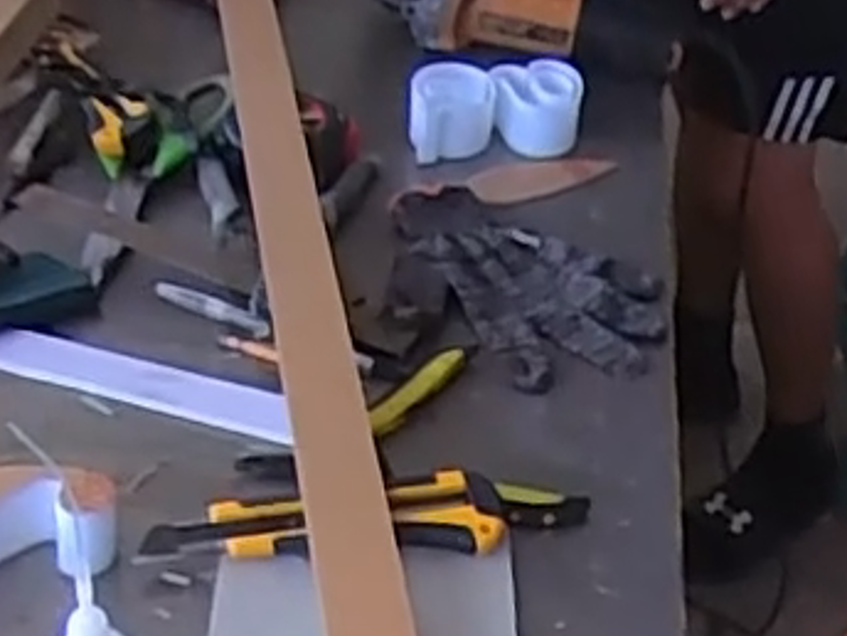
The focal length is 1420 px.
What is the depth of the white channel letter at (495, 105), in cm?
102.8
